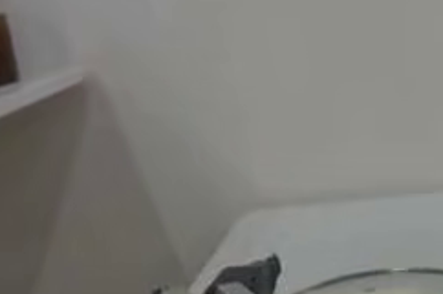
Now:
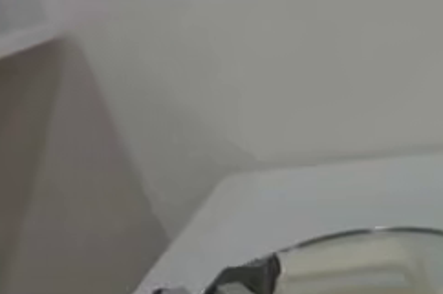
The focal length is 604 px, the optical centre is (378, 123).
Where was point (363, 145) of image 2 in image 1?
[377, 183]
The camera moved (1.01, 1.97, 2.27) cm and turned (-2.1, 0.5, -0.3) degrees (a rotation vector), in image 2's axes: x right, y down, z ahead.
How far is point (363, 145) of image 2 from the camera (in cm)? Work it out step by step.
In image 1: (377, 183)
Lens distortion: small
With the camera's turn undone = (377, 183) rotated by (2.1, -0.5, 0.3) degrees = (371, 161)
Disparity in y = 161 − 145 = 16 px
Pixels from centre = 161 − 123 = 38 px
Depth = (focal length × move down − pixels from centre × move ahead) ÷ disparity = (604 × 1.97 − 38 × 2.27) ÷ 16 = (1189.88 − 86.26) ÷ 16 = 1103.62 ÷ 16 = 69.0 cm
